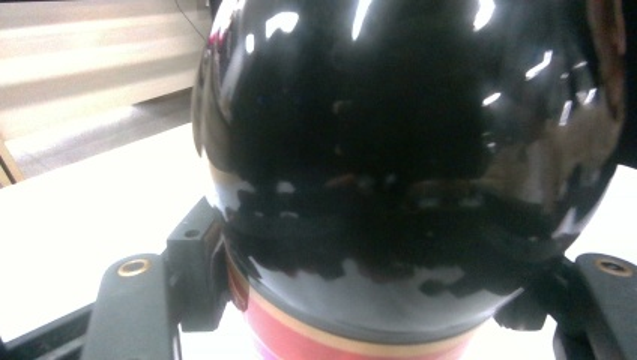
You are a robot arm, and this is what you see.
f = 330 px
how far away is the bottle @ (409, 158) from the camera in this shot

Around 0.04 m.

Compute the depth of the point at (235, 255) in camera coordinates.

Around 0.07 m.

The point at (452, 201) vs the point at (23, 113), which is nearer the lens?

The point at (452, 201).

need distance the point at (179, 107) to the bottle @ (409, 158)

Around 1.80 m.

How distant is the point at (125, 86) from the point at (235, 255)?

Around 1.52 m.

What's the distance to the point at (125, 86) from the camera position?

Around 1.32 m.

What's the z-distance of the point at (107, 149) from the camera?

Around 1.42 m.

